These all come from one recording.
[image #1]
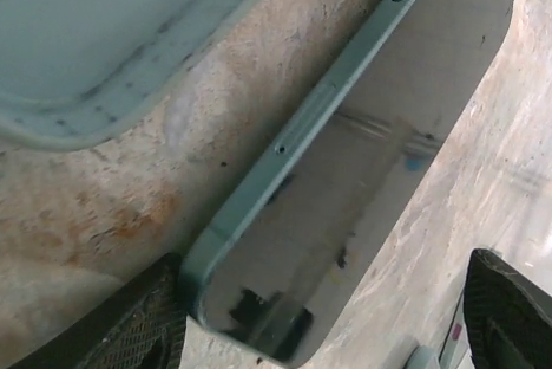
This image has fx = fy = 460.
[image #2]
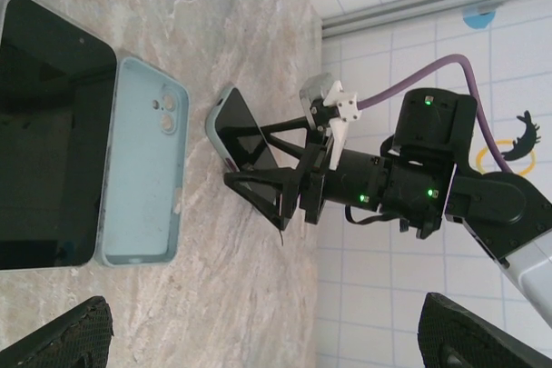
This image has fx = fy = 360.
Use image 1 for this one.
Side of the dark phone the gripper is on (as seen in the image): left
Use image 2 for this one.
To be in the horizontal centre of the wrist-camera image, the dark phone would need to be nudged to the right.
